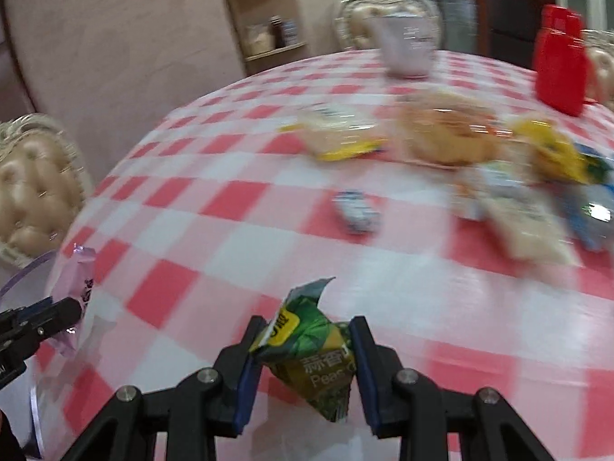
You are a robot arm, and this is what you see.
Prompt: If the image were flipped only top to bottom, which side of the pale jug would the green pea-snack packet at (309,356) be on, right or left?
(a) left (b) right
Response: a

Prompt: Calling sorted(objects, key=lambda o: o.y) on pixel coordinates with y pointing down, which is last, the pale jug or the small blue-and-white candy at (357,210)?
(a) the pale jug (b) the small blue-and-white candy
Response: b

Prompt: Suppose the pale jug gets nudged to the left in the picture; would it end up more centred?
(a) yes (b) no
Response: a

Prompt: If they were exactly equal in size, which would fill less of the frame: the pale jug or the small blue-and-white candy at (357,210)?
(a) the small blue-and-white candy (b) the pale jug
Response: b

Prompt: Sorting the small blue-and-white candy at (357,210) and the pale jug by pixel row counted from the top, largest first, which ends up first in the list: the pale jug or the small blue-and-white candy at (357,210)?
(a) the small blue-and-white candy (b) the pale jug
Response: a

